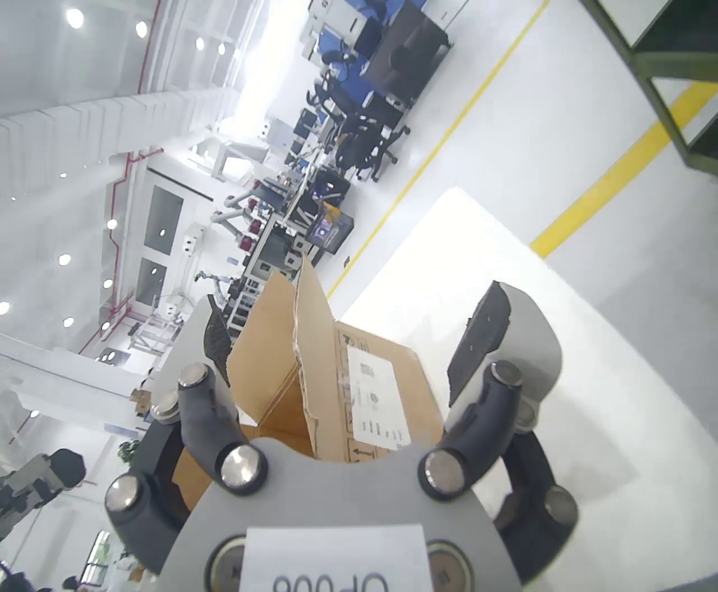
[INFO] point (123, 74) z-depth (m): 3.90
[INFO] point (296, 68) z-depth (m): 4.54
[INFO] point (215, 182) z-depth (m): 5.33
[INFO] point (564, 285) z-depth (m): 0.27
[INFO] point (482, 10) z-depth (m): 2.28
[INFO] point (276, 279) z-depth (m): 0.43
[INFO] point (215, 182) → point (296, 68) length (m): 2.60
[INFO] measured depth of point (377, 111) (m): 2.82
